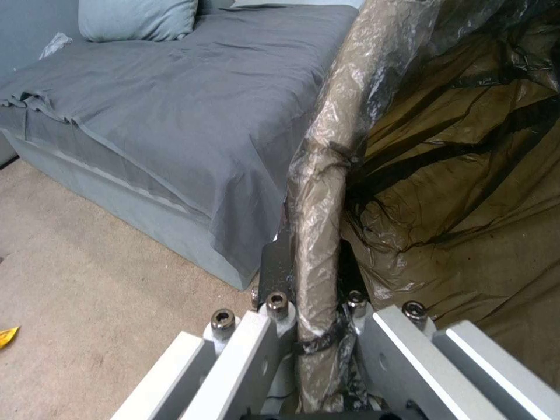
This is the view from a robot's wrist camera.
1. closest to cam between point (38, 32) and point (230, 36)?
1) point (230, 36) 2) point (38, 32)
1
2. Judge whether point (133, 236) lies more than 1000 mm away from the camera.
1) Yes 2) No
2
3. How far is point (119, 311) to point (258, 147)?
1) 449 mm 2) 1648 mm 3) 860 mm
1
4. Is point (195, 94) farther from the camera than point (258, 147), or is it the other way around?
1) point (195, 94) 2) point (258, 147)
1
